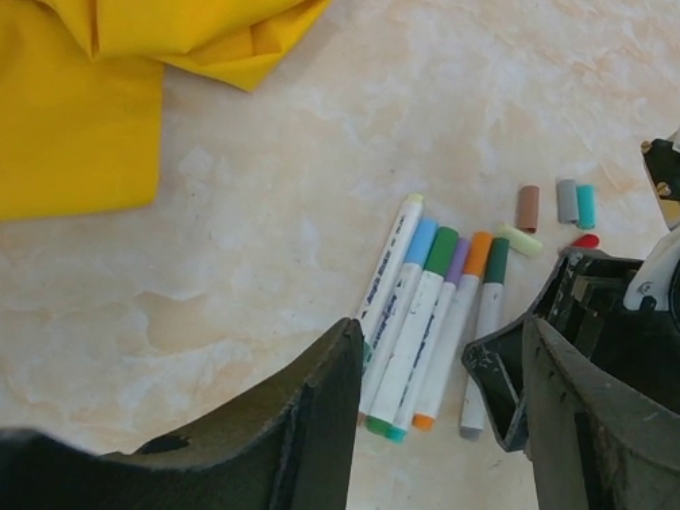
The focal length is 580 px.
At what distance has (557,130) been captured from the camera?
0.400m

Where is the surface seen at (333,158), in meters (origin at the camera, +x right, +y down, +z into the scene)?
(-0.002, -0.054, 0.332)

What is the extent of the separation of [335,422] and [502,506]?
0.851ft

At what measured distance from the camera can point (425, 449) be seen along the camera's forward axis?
314 millimetres

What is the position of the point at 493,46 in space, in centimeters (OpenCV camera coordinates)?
(10.7, -14.6, 39.4)

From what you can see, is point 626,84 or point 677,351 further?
point 626,84

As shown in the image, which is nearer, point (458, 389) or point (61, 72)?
point (61, 72)

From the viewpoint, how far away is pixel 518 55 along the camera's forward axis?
1.315 feet

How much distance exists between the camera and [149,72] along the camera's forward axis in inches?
11.69

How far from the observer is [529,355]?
0.414 feet

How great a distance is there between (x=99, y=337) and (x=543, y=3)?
374mm

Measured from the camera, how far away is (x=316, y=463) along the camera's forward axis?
94mm

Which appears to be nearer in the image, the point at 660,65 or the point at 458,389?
the point at 458,389

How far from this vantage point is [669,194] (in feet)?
0.682

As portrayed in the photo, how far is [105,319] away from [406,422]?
5.94 inches

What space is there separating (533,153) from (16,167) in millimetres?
293

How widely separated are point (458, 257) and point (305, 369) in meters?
0.241

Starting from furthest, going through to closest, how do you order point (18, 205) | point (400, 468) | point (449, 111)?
point (449, 111)
point (400, 468)
point (18, 205)

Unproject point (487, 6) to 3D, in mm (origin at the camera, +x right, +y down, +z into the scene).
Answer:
(105, -177, 401)

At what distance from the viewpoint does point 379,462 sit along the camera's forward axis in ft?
0.997

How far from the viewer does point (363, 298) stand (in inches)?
12.59

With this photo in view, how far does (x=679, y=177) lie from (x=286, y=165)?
19.7 cm

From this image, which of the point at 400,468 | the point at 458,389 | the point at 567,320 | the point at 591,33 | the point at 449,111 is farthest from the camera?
the point at 591,33
